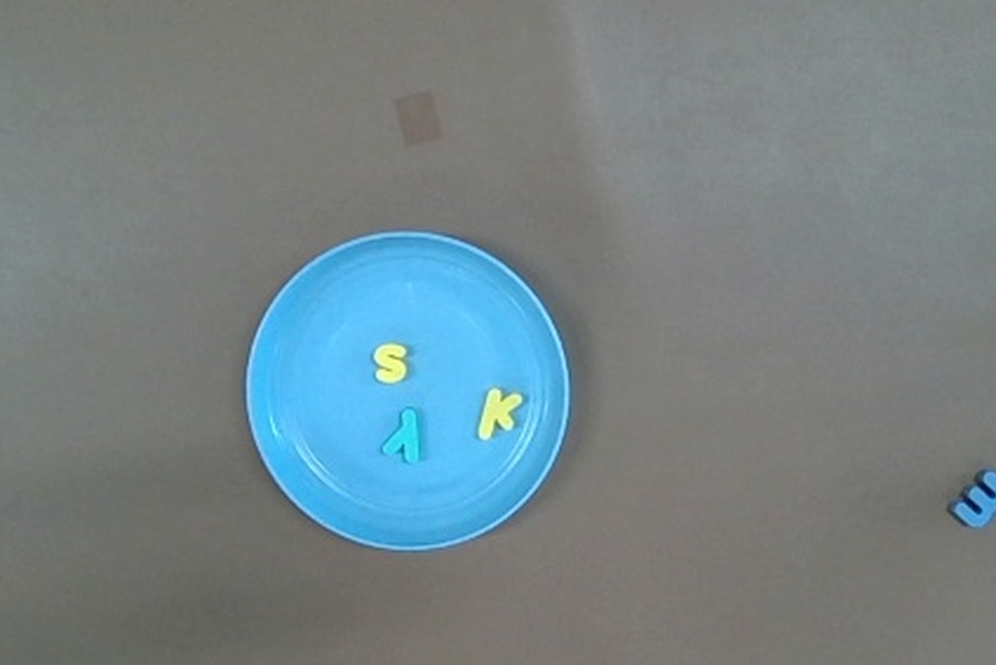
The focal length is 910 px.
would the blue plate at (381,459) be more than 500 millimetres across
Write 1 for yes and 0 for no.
0
